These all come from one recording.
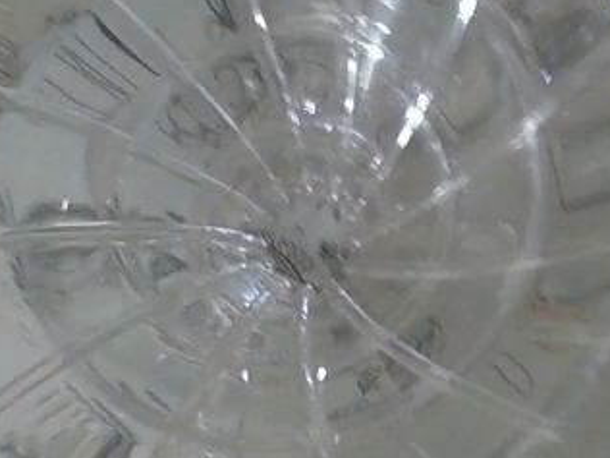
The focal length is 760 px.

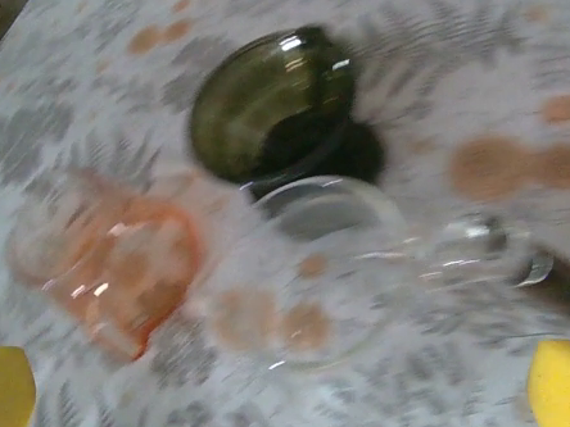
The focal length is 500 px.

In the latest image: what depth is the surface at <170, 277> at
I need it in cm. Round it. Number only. 35
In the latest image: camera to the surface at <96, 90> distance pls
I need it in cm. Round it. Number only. 50
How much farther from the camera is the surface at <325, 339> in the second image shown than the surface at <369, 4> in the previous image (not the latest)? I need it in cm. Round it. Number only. 13
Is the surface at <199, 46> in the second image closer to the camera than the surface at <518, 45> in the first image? nope
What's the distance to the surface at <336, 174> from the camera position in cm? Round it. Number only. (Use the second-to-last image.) 15
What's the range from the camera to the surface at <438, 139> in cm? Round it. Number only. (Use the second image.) 32
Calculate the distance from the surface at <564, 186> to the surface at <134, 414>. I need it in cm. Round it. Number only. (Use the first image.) 10
